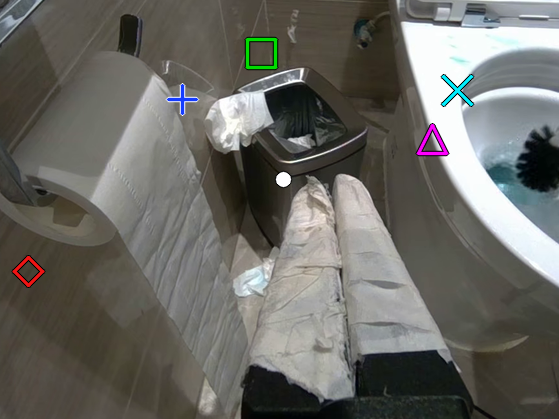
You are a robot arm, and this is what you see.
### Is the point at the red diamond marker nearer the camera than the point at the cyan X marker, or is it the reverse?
It looks like the point at the red diamond marker is nearer.

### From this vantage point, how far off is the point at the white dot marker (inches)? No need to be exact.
I'd estimate 26 inches.

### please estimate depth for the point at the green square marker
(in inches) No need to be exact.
Its depth is about 41 inches.

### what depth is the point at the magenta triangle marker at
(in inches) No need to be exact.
20 inches or so.

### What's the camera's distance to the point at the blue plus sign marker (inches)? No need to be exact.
About 22 inches.

